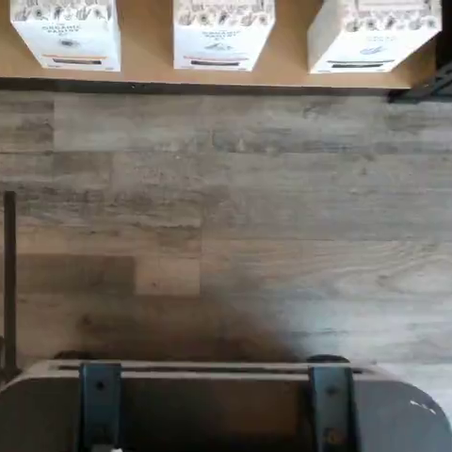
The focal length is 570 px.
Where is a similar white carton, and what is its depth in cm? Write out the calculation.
Position in the image: (220, 35)
Opposite edges: (174, 35), (268, 35)
Size in pixels = 268 − 174 = 94 px
Real size ≈ 11.8 cm
Depth = focal length × real size ÷ size in pixels = 570 × 11.8 ÷ 94 = 71.6 cm
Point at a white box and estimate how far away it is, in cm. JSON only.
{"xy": [354, 35], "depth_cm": 69.9}
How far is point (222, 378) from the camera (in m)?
0.603
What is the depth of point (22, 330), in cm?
93.5
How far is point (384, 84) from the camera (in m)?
0.870
